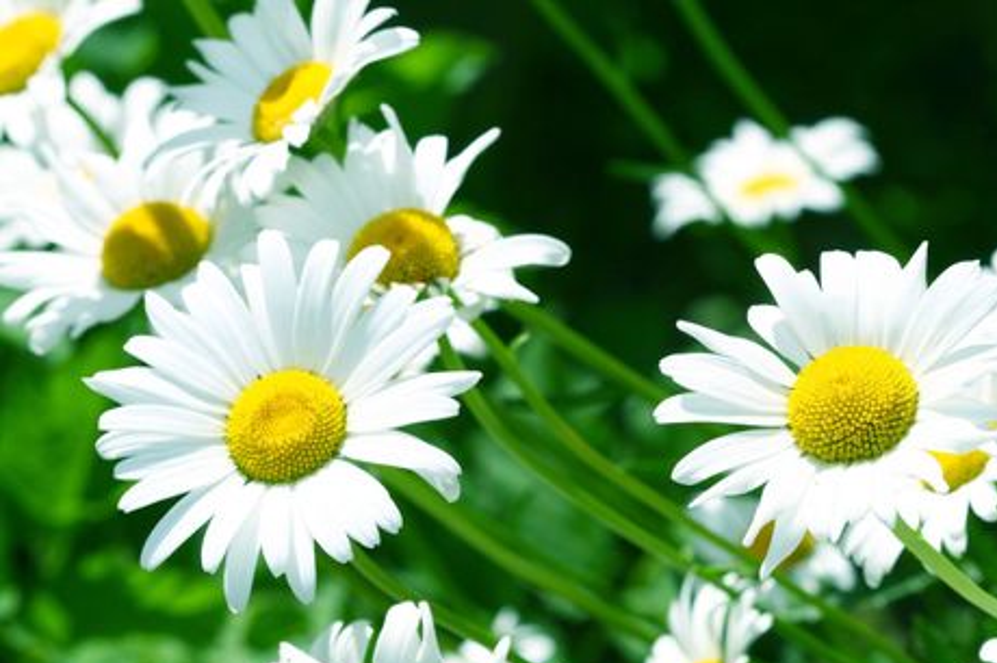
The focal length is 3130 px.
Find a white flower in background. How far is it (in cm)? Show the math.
Pixel: (276, 414)
Opposite edges: (124, 510), (441, 297)
Apparent size = √((441 − 124)² + (510 − 297)²) = 382 px
Real size ≈ 5.7 cm
Distance from the camera = focal length × real size / apparent size = 3130 × 5.7 / 382 = 46.7 cm
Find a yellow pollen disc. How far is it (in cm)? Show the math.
Pixel: (852, 404)
Opposite edges: (792, 432), (915, 380)
Apparent size = √((915 − 792)² + (432 − 380)²) = 134 px
Real size ≈ 1.9 cm
Distance from the camera = focal length × real size / apparent size = 3130 × 1.9 / 134 = 44.4 cm
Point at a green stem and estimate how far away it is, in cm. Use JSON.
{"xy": [954, 575], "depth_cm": 44.3}
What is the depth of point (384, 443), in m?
0.457
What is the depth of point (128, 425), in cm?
46.3
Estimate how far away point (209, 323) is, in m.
0.470
